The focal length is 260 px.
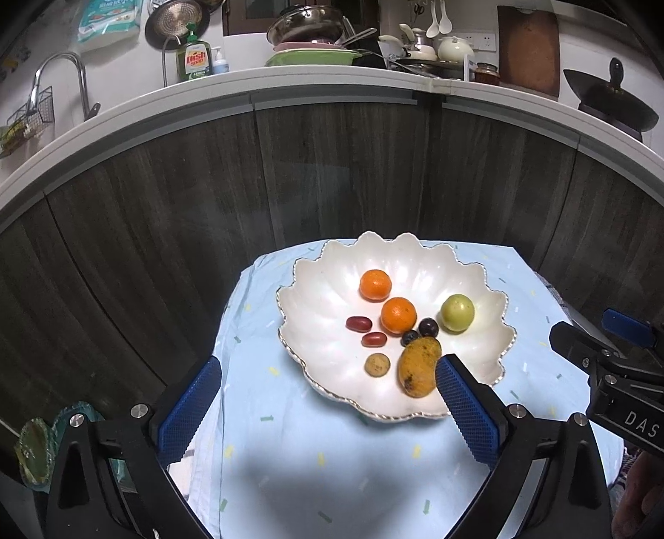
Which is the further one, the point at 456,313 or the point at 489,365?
the point at 456,313

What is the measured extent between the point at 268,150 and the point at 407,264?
0.306m

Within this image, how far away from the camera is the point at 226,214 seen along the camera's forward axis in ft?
1.444

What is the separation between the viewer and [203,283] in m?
0.483

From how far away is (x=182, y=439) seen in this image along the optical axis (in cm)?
6.4

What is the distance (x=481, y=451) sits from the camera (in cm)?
5.9

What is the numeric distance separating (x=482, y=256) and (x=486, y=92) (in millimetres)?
353

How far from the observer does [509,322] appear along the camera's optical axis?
326 mm

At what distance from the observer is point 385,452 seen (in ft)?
0.683

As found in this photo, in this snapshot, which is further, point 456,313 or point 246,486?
point 456,313

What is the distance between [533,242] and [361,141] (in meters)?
0.434

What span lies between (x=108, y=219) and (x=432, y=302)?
538 mm

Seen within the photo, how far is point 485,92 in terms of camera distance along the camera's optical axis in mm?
381

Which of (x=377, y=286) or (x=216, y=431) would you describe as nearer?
(x=216, y=431)

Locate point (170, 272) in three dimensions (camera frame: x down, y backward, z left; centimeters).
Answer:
(0.2, -42.9, 30.6)

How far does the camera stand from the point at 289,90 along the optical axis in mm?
376

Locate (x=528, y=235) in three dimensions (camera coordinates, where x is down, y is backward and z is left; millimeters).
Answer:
(-80, -452, -428)
